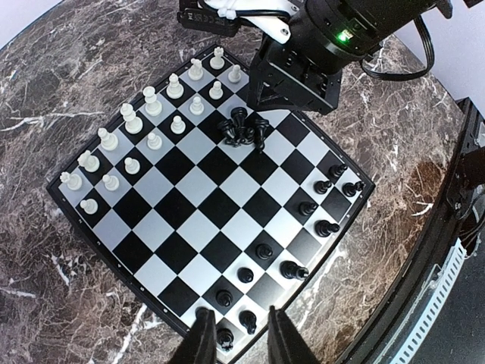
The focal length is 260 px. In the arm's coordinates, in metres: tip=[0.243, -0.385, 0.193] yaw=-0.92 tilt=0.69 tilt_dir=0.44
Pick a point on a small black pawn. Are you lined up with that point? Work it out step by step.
Small black pawn: pixel (290, 269)
Where the gripper would land, going straight down: (213, 277)
Gap right in the picture ~ 0.075 m
Gap up in the picture ~ 0.007 m
Picture right, in the arm's axes = (cos(yaw), sin(yaw)) = (cos(-0.92), sin(-0.92)) = (0.606, -0.796)
Picture up, in the arm's axes = (-sin(yaw), cos(yaw)) = (0.796, 0.606)
Move = gap right * picture right + gap up * picture up = 0.075 * (0.606, -0.796) + 0.007 * (0.796, 0.606) = (0.051, -0.055) m
Goal = tip + move = (0.243, -0.385) + (0.051, -0.055) = (0.294, -0.440) m
Distance to move = sqrt(0.051**2 + (-0.055)**2) = 0.075 m
Lined up (within 0.02 m)? 0.075 >= 0.02, so no
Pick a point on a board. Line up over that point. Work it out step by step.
Board: pixel (186, 221)
Where the gripper would land, going straight down: (213, 277)
Gap right in the picture ~ -0.028 m
Gap up in the picture ~ 0.056 m
Picture right, in the arm's axes = (cos(yaw), sin(yaw)) = (cos(-0.92), sin(-0.92)) = (0.606, -0.796)
Picture up, in the arm's axes = (-sin(yaw), cos(yaw)) = (0.796, 0.606)
Move = gap right * picture right + gap up * picture up = -0.028 * (0.606, -0.796) + 0.056 * (0.796, 0.606) = (0.028, 0.056) m
Goal = tip + move = (0.243, -0.385) + (0.028, 0.056) = (0.271, -0.329) m
Distance to move = sqrt(0.028**2 + 0.056**2) = 0.063 m
Lined up already (within 0.02 m)? 0.063 >= 0.02, so no
